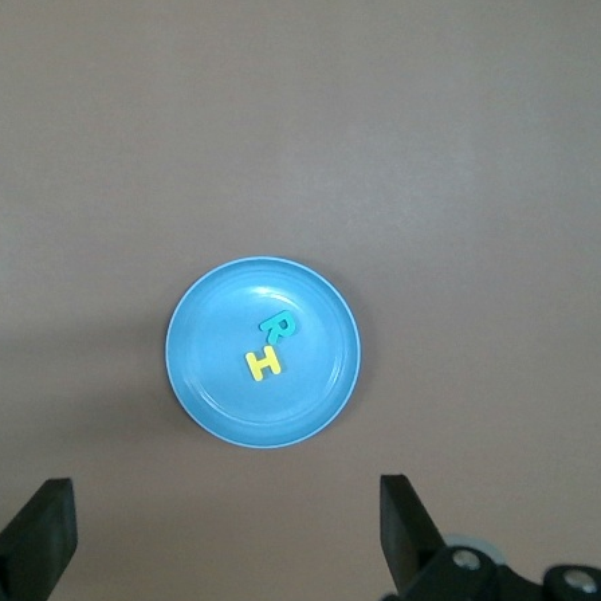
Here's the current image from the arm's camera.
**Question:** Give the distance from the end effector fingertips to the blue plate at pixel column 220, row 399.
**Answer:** approx 38.8cm

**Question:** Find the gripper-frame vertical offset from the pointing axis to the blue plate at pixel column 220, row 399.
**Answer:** down 9.4cm

